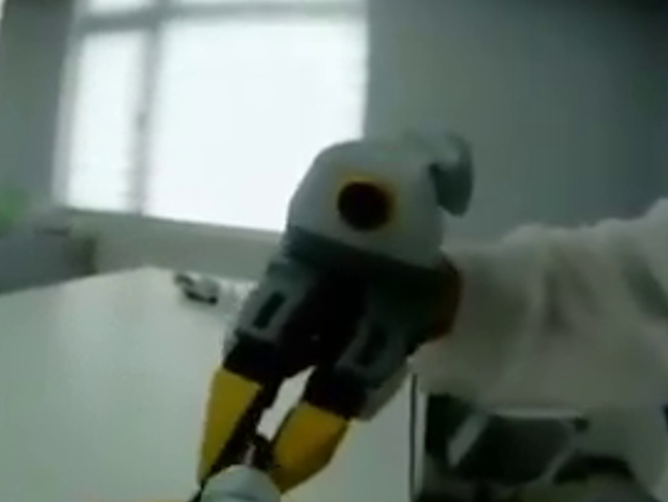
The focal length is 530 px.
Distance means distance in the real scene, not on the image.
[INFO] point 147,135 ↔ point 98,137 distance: 0.32 m.
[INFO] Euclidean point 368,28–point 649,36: 1.48 m.
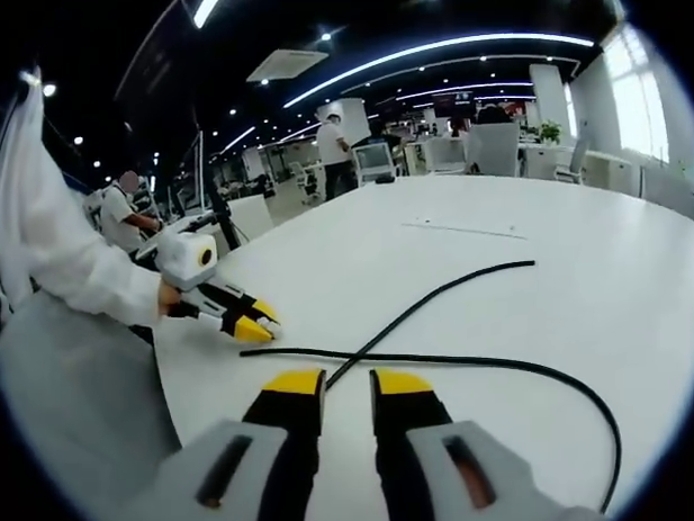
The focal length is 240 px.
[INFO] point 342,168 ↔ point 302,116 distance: 2.96 m.
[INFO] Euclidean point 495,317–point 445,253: 0.17 m.
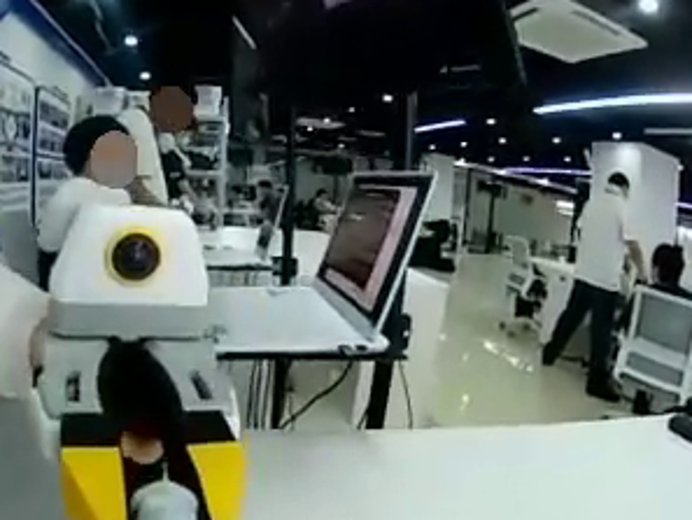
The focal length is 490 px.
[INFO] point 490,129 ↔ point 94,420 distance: 6.01 m.
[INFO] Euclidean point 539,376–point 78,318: 3.77 m.
